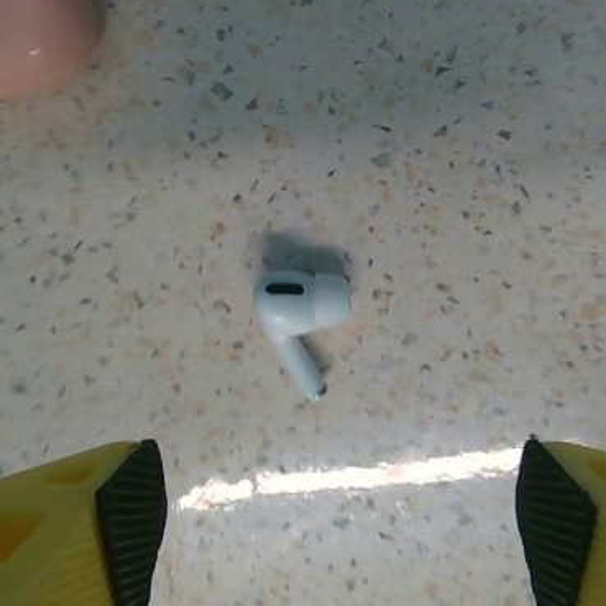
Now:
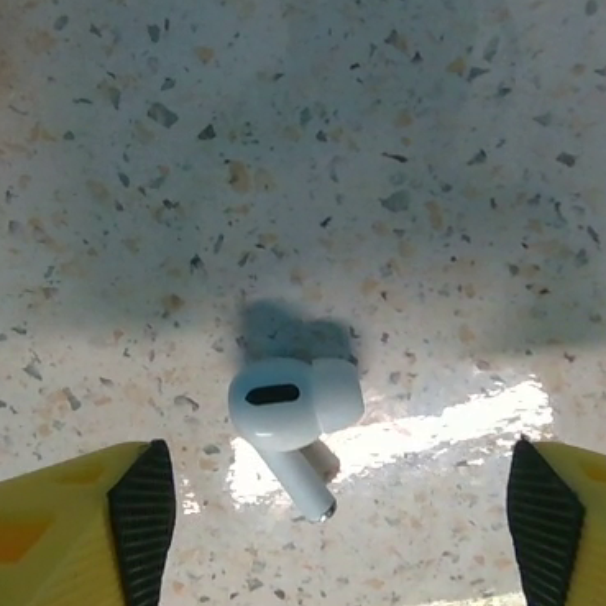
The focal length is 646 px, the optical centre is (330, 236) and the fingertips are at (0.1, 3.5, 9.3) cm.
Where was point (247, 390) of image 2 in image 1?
[266, 284]
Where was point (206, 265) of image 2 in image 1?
[244, 201]
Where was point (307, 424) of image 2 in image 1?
[308, 315]
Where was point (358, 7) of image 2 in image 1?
[361, 22]
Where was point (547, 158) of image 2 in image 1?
[491, 133]
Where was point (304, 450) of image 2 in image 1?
[306, 343]
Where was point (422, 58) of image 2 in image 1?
[404, 58]
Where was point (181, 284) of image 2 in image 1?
[225, 215]
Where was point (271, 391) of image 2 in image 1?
[284, 287]
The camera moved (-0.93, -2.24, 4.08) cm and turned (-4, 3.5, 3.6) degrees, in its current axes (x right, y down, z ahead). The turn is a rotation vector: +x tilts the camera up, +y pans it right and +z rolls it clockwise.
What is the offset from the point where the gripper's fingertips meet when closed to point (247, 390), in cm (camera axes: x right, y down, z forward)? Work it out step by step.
In image 1: (266, 284)
Lens distortion: small
Corrected for the turn = (266, 284) rotated by (4, -3.5, -3.6) degrees = (228, 244)
Shift in y = 244 - 390 = -146 px
Pixels from centre = 244 - 236 = 8 px
Depth = (focal length * move down - pixels from centre * move ahead) / shift = (646 * (-2.24) - 8 * 4.08) / (-146) = (-1447.04 - 32.64) / (-146) = -1479.68 / (-146) = 10.1 cm
Right of the camera = (x - centre x) * depth / focal length = (247 - 330) * 10.1 / 646 = -1.3 cm
Down from the camera = (y - centre y) * depth / focal length = (390 - 236) * 10.1 / 646 = 2.4 cm
From the fingertips = (right, down, depth) - fingertips = (-1.3, 2.4, 10.1) - (0.1, 3.5, 9.3) = (-1.4, -1.1, 0.8) cm
Would the fingertips close on that exact spot? maybe
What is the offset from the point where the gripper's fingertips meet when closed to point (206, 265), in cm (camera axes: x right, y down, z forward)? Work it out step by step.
In image 1: (244, 201)
Lens distortion: small
Corrected for the turn = (244, 201) rotated by (4, -3.5, -3.6) degrees = (199, 162)
Shift in y = 162 - 265 = -103 px
Pixels from centre = 162 - 236 = -74 px
Depth = (focal length * move down - pixels from centre * move ahead) / shift = (646 * (-2.24) - (-74) * 4.08) / (-103) = (-1447.04 - (-301.92)) / (-103) = -1145.12 / (-103) = 11.1 cm
Right of the camera = (x - centre x) * depth / focal length = (206 - 330) * 11.1 / 646 = -2.1 cm
Down from the camera = (y - centre y) * depth / focal length = (265 - 236) * 11.1 / 646 = 0.5 cm
From the fingertips = (right, down, depth) - fingertips = (-2.1, 0.5, 11.1) - (0.1, 3.5, 9.3) = (-2.2, -3.0, 1.8) cm
Would the fingertips close on that exact spot? no
